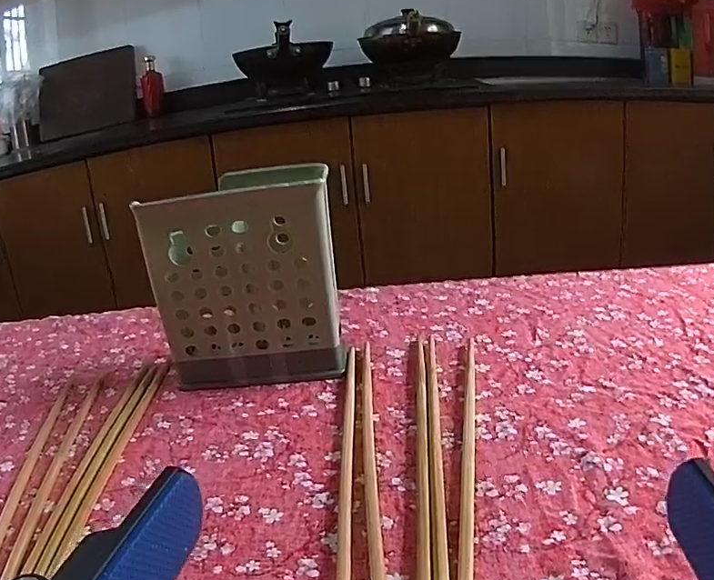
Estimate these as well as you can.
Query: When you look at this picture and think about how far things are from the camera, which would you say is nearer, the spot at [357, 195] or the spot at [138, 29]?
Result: spot at [357, 195]
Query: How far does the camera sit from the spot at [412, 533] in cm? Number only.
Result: 25
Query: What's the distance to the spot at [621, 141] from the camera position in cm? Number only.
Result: 145
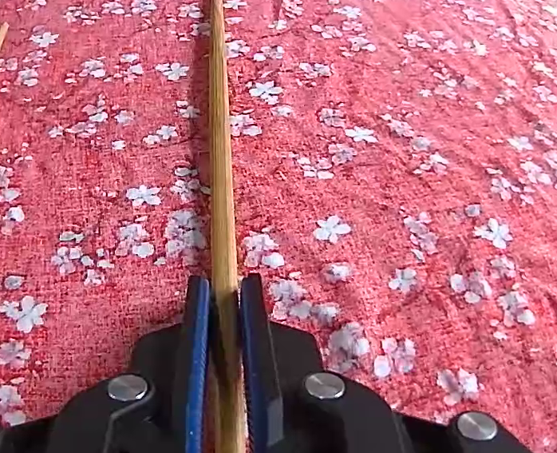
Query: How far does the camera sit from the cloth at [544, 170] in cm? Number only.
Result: 17
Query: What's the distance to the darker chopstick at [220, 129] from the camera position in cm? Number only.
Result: 16
